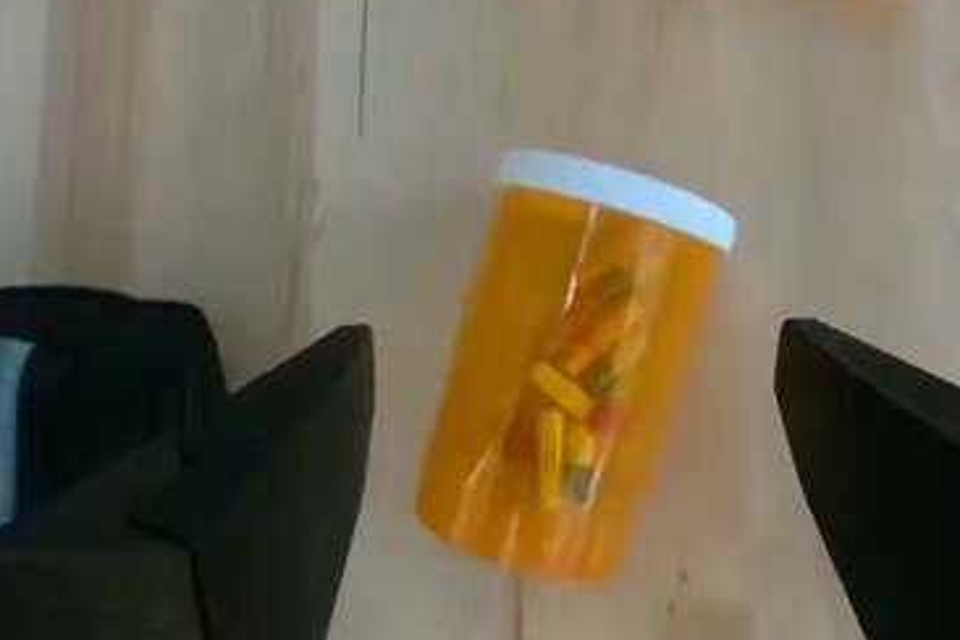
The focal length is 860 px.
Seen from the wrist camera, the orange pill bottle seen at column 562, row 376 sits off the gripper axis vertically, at 2.2 cm down.
